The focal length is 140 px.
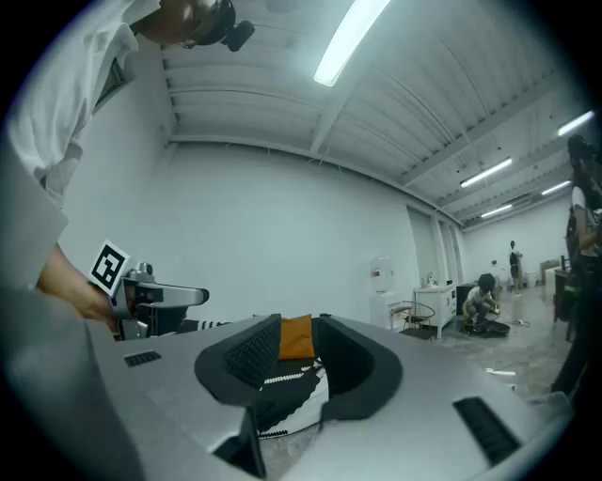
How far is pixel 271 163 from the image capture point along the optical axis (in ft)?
5.746

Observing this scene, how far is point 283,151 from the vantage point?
1875 mm

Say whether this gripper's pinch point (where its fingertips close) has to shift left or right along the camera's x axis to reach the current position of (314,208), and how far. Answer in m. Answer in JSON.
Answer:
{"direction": "right", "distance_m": 0.192}

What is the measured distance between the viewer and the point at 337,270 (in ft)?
5.465

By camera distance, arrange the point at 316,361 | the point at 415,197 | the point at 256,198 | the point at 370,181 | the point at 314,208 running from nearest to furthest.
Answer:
the point at 316,361, the point at 256,198, the point at 314,208, the point at 370,181, the point at 415,197

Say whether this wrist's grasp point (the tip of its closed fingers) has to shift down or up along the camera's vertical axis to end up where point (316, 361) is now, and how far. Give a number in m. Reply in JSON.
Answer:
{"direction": "down", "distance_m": 0.920}

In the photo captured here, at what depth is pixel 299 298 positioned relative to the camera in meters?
1.439

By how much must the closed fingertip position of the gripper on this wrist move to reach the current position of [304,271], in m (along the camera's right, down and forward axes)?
(0.052, 0.284, 1.421)

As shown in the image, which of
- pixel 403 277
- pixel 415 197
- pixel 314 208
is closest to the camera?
pixel 314 208

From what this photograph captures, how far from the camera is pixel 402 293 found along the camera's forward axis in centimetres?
196.3

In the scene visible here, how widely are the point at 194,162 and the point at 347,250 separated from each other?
2.268 meters

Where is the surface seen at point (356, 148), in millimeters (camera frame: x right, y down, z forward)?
(862, -1424, 1897)

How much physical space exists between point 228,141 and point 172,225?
1.222m

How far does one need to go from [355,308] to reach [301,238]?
1102 millimetres

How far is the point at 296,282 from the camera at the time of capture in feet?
4.833

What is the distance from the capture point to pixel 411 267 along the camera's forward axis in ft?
7.201

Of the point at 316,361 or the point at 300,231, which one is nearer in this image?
the point at 316,361

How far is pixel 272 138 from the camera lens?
5.272 ft

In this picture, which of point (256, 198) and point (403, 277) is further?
point (403, 277)

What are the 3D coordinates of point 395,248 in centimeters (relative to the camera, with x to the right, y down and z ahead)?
(160.5, 12.6, 214.1)

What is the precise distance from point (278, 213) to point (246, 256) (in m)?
0.592

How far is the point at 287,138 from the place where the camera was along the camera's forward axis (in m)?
1.682

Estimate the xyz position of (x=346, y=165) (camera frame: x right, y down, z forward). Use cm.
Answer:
(72.4, -117.3, 201.5)

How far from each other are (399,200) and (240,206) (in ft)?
9.736

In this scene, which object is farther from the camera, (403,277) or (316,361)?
(403,277)

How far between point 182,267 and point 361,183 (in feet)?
9.029

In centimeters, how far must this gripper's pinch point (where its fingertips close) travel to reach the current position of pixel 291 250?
144.0
